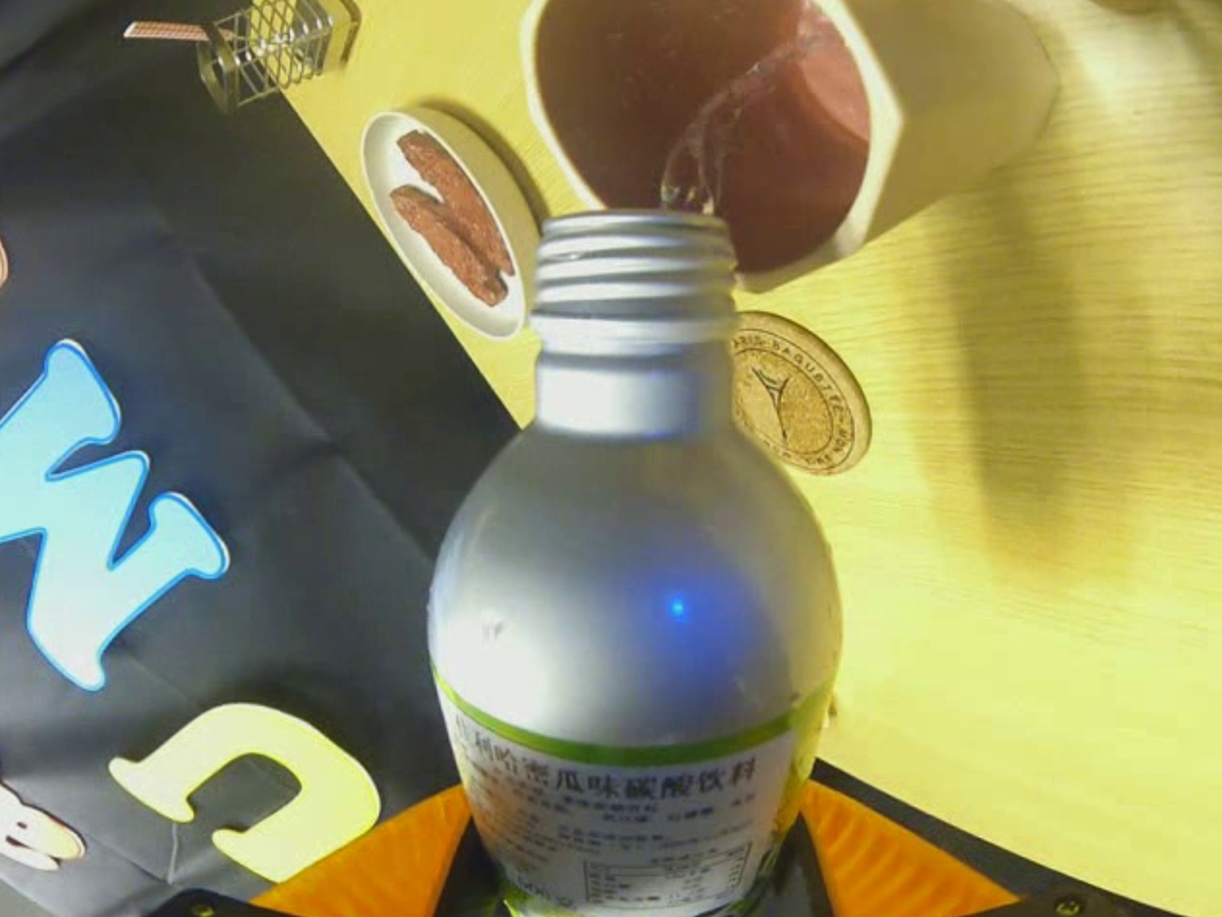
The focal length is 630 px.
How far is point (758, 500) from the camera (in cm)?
8.3
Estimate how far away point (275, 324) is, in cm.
57.4
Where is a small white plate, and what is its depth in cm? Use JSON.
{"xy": [495, 320], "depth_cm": 44.8}
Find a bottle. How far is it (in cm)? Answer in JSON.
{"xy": [633, 581], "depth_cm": 7.5}
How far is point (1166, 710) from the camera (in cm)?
22.8
